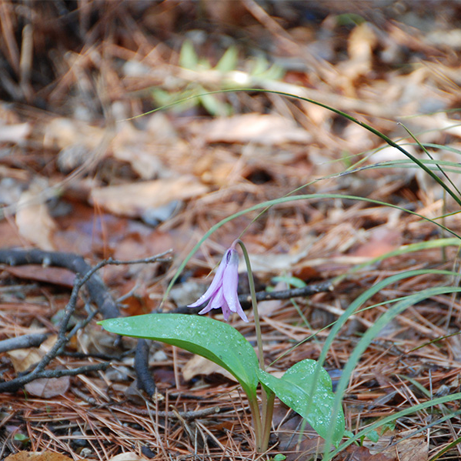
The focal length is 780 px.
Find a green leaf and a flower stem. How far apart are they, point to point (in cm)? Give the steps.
Green leaf: at (195, 342), depth ≈ 37.8 cm
Flower stem: at (266, 392), depth ≈ 39.5 cm
Gap in the image plane ≈ 4.4 cm
Depth gap = 39.5 - 37.8 = 1.7 cm
Distance = √(gap in the image plane² + depth gap²) = √(4.4² + 1.7²) = 4.7 cm
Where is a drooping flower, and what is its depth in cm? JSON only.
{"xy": [224, 288], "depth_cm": 39.9}
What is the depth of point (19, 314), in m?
0.556
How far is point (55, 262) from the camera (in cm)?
59.6
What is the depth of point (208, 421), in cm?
44.9
